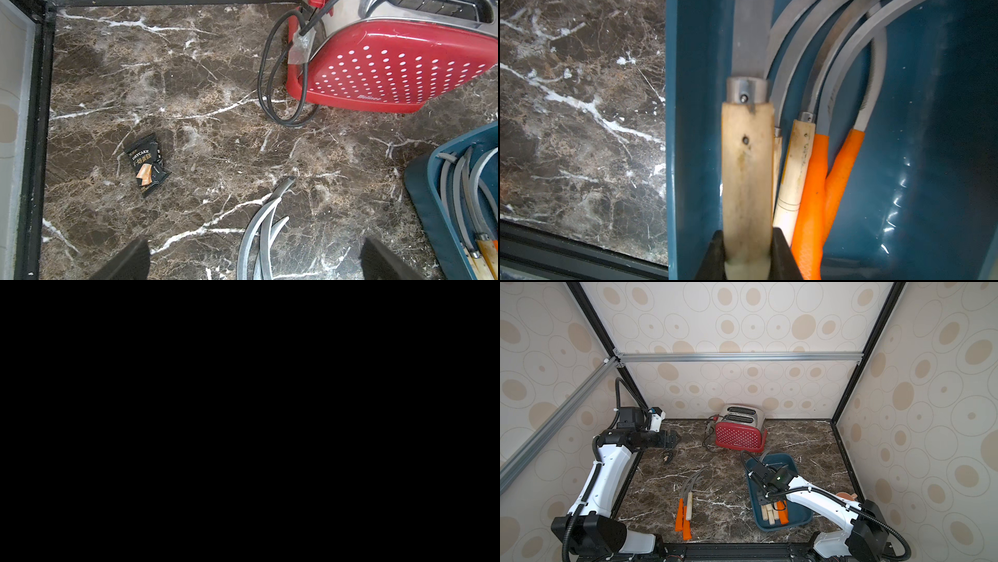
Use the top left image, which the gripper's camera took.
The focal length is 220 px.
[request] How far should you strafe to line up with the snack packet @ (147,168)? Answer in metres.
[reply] That's 0.165 metres to the left.
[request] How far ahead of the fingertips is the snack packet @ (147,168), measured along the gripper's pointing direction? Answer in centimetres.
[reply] 20.4 centimetres from the fingertips.
